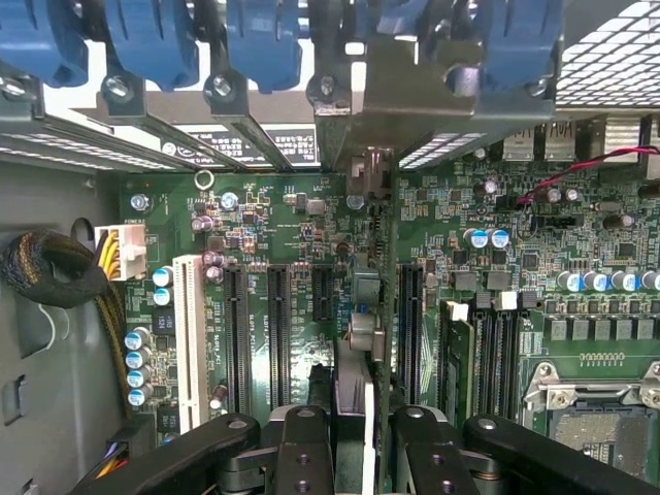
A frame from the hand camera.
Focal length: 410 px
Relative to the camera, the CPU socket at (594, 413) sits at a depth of 20 cm.
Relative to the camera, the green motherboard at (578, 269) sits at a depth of 19 cm.
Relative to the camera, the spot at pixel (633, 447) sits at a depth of 20 cm.
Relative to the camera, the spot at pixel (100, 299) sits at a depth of 18 cm.
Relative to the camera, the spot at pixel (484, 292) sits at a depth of 18 cm.
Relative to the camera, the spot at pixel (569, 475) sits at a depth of 8 cm.
